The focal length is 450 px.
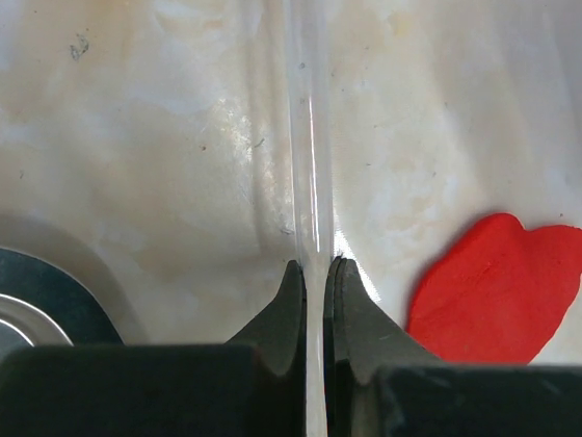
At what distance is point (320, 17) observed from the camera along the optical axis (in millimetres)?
149

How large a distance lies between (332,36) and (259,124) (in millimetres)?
40

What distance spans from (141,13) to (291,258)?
8.9 cm

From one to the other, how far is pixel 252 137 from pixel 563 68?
16.4cm

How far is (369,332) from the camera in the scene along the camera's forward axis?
9.0 cm

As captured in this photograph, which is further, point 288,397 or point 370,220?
point 370,220

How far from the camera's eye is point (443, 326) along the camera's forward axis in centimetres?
19.2

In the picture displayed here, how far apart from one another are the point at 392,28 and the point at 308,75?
1.57 inches

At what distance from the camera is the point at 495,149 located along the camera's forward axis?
0.637 ft

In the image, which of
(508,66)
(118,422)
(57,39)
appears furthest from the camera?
(508,66)

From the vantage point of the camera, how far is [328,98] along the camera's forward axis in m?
0.155

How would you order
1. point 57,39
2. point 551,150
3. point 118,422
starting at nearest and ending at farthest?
point 118,422, point 57,39, point 551,150

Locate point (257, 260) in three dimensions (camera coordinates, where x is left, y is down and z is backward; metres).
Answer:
(0.011, 0.014, -0.153)

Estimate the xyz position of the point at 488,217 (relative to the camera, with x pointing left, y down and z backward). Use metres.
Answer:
(-0.090, 0.000, -0.198)

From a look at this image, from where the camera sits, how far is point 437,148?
18.0 cm

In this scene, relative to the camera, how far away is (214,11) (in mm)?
135

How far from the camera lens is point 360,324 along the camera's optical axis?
0.095m

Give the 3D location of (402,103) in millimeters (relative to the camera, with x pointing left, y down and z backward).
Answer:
(-43, -44, -169)

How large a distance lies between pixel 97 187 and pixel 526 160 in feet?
0.599

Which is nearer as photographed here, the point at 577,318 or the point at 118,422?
the point at 118,422

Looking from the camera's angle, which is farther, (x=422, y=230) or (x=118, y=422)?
(x=422, y=230)

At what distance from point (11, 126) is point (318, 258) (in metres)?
0.100

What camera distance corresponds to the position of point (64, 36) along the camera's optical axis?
120mm
